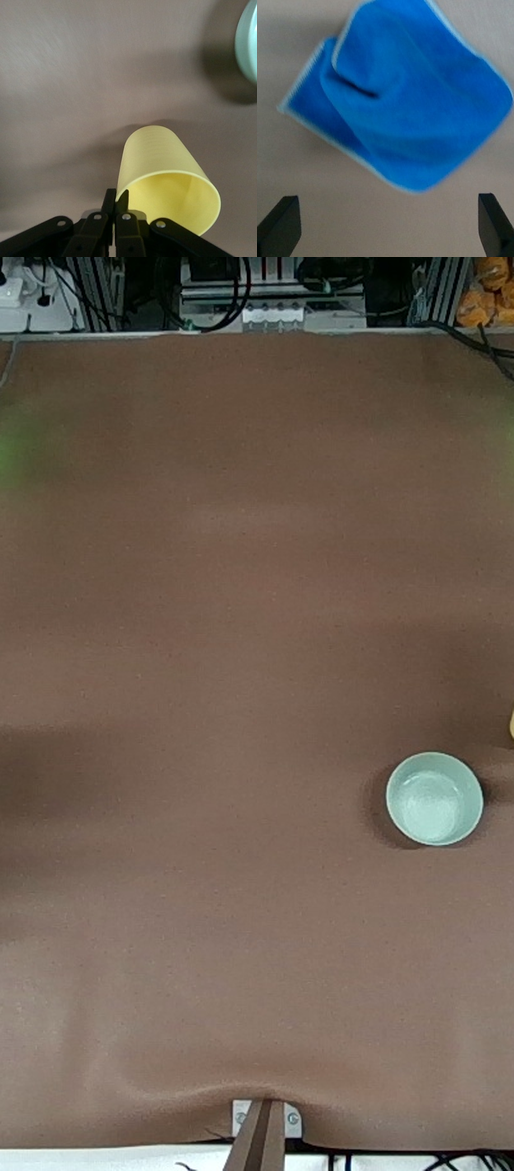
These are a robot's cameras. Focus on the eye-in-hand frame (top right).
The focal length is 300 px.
Input: What's the left-right and up-down distance between where the gripper is pointing and the cloth near (x=400, y=106)?
Output: right 0.4 cm / up 3.5 cm
Input: If we only count the gripper's forward direction, how far is the cloth near (x=400, y=106) from the fingertips?
Output: 8.4 cm
